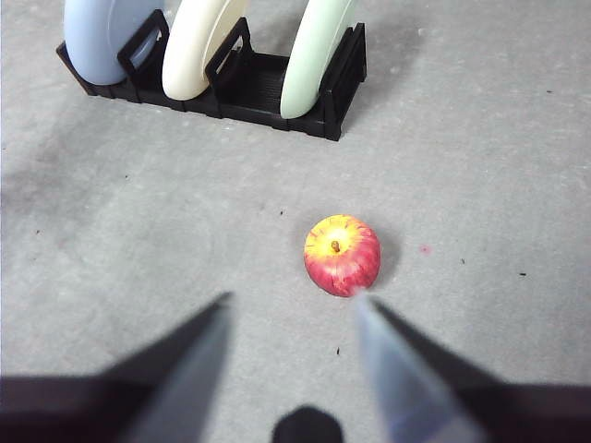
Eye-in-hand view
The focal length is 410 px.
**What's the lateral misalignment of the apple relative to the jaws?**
1.4 inches to the right

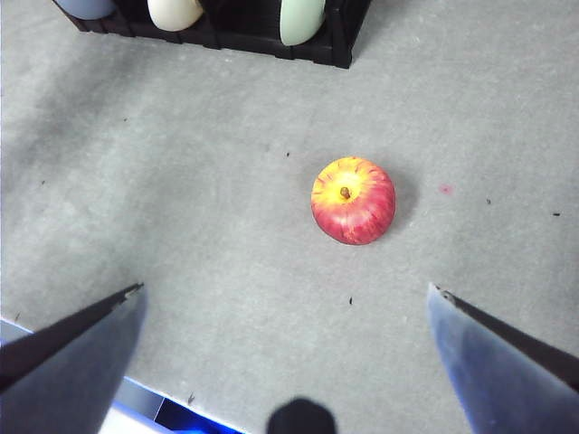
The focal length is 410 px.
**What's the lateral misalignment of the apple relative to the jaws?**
1.8 inches to the right

